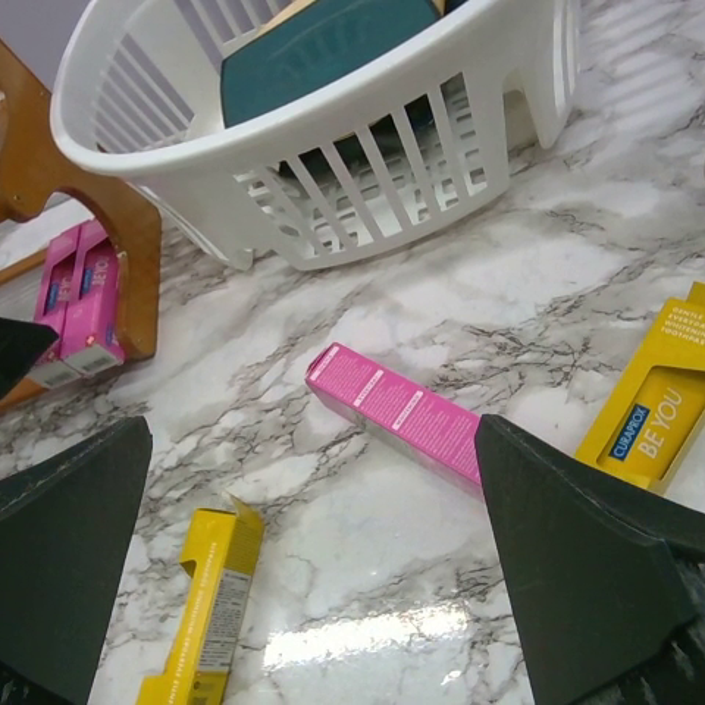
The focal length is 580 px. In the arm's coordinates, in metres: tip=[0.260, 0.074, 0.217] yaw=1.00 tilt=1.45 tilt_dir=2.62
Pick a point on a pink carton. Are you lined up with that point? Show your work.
Pink carton: at (403, 411)
Going straight down, the gripper lands at: (478, 580)
Error right in the picture: about -0.023 m
Error up in the picture: about 0.087 m
Picture right, in the arm's axes = (cos(yaw), sin(yaw)) = (cos(1.00), sin(1.00)) = (0.540, 0.841)
Picture up, in the arm's axes = (-sin(yaw), cos(yaw)) = (-0.841, 0.540)
Move = error right * picture right + error up * picture up = -0.023 * (0.540, 0.841) + 0.087 * (-0.841, 0.540) = (-0.086, 0.028) m
Goal = tip + move = (0.260, 0.074) + (-0.086, 0.028) = (0.174, 0.102) m
Length of the move = sqrt((-0.086)^2 + 0.028^2) = 0.090 m
Lined up (within 0.02 m)? 0.090 >= 0.02, so no
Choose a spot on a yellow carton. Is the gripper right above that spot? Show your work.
Yellow carton: at (683, 366)
Going straight down, the gripper lands at: (478, 580)
Error right in the picture: about 0.122 m
Error up in the picture: about 0.083 m
Picture right, in the arm's axes = (cos(yaw), sin(yaw)) = (cos(1.00), sin(1.00)) = (0.540, 0.841)
Picture up, in the arm's axes = (-sin(yaw), cos(yaw)) = (-0.841, 0.540)
Move = error right * picture right + error up * picture up = 0.122 * (0.540, 0.841) + 0.083 * (-0.841, 0.540) = (-0.004, 0.147) m
Goal = tip + move = (0.260, 0.074) + (-0.004, 0.147) = (0.256, 0.221) m
Length of the move = sqrt((-0.004)^2 + 0.147^2) = 0.147 m
Lined up (within 0.02 m)? 0.147 >= 0.02, so no
